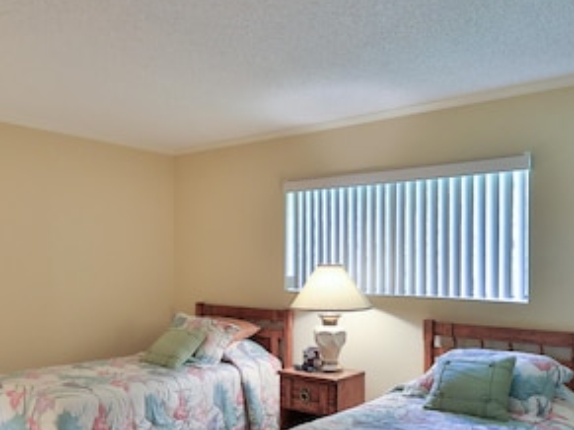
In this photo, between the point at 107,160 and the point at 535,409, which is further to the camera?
the point at 107,160

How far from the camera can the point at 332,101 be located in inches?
152

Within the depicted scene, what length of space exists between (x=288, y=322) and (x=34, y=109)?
7.75 ft

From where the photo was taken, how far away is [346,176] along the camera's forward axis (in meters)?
4.26

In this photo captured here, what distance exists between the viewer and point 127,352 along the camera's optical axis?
16.1ft

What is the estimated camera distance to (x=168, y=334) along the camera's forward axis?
4217 millimetres

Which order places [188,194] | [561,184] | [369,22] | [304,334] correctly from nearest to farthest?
[369,22] < [561,184] < [304,334] < [188,194]

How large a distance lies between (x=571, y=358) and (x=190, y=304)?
3.11 meters

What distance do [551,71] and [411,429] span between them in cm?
206

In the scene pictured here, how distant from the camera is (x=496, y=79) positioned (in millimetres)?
3464

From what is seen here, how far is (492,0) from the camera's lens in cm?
248

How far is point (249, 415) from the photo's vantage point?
399 centimetres

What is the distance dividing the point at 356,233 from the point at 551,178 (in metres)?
1.31

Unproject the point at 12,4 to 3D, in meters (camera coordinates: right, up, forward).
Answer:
(-1.11, 0.84, 2.39)

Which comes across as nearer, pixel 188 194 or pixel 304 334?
pixel 304 334

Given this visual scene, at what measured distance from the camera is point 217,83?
3.46 metres

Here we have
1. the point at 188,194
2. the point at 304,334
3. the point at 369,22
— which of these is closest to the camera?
the point at 369,22

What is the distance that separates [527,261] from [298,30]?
1917 millimetres

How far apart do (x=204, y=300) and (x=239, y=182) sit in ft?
3.58

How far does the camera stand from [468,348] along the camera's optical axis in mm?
3601

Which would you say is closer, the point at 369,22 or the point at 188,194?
the point at 369,22

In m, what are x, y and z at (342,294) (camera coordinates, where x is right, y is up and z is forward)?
(0.35, -0.53, 3.85)

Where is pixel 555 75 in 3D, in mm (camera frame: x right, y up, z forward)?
(1463, 751, 3410)
